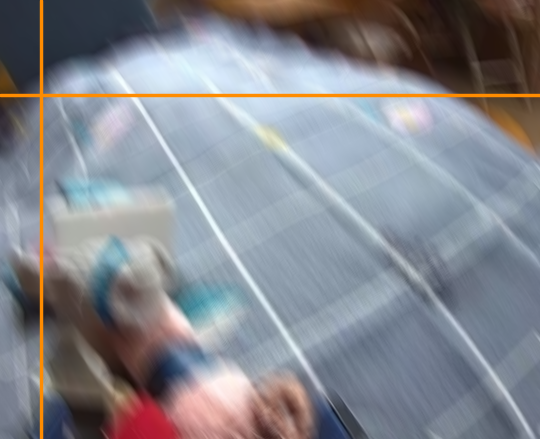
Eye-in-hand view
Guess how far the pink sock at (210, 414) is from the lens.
approx. 6.7 in
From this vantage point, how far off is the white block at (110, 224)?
approx. 10.1 in
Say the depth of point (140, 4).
approx. 30.4 in
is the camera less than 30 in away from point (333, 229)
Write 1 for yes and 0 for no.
1
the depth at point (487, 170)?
approx. 13.0 in
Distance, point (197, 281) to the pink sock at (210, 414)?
approx. 5.0 in
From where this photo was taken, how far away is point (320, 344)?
approx. 9.1 in
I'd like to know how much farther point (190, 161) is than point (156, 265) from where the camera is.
approx. 6.8 in
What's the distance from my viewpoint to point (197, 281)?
approx. 11.2 in
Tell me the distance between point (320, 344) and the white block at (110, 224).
approx. 6.8 in
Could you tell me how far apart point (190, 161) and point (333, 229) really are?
approx. 6.8 in
